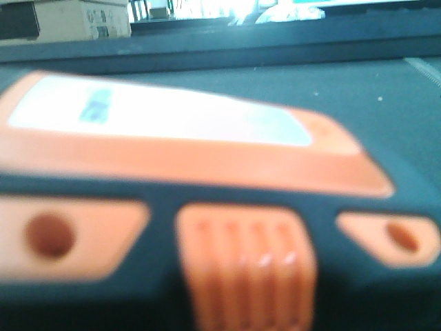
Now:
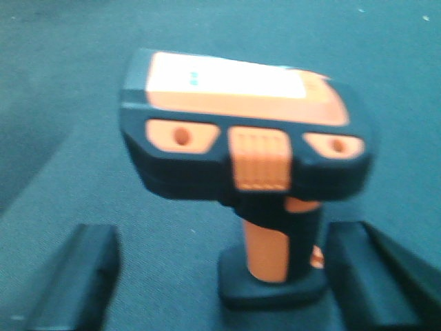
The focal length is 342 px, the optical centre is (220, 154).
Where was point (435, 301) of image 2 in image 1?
out of view
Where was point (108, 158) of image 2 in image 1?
hidden
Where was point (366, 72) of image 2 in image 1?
hidden
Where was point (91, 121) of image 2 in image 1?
hidden
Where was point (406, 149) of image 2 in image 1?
hidden
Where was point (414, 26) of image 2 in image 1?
[372, 103]
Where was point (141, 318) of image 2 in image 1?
out of view
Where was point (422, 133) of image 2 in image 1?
hidden
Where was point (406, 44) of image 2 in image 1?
[368, 118]
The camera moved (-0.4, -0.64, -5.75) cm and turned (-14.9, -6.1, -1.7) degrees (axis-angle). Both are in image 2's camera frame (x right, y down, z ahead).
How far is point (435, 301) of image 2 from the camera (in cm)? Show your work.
Same point in image 1: out of view, so can't triangulate
Estimated depth ≈ 6.6 cm
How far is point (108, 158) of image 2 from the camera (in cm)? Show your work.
Same point in image 1: hidden, so can't triangulate
Estimated depth ≈ 38.4 cm
